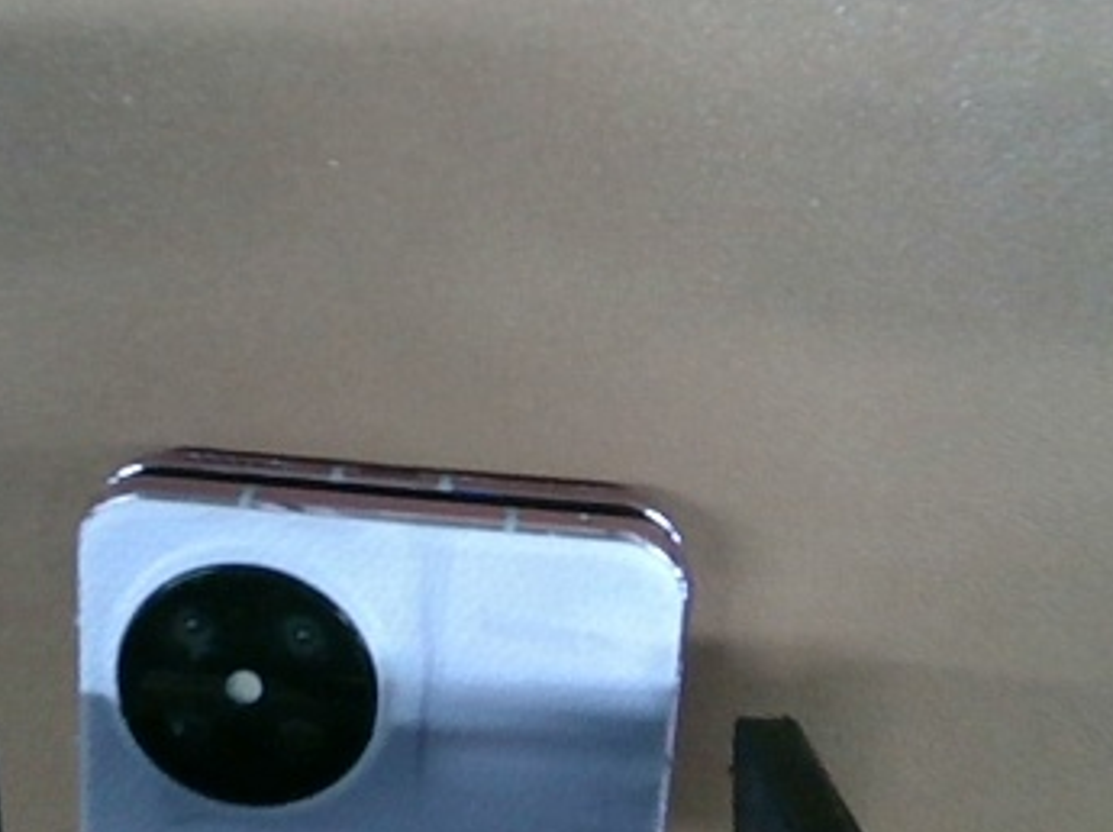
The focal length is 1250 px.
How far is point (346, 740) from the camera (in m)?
0.146
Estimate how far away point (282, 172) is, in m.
0.151
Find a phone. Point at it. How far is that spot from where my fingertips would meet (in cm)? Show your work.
Where the fingertips would meet: at (367, 743), depth: about 16.4 cm
Phone: at (382, 688), depth: about 14.5 cm
Ahead = object depth - fingertip depth = 14.5 - 16.4 = -1.9 cm
Right of the fingertips: about 0.3 cm
Down from the fingertips: about -1.3 cm
Total distance = sqrt(ahead^2 + right^2 + down^2) = sqrt((-1.9)^2 + 0.3^2 + (-1.3)^2) = 2.3 cm
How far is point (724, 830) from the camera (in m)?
0.164
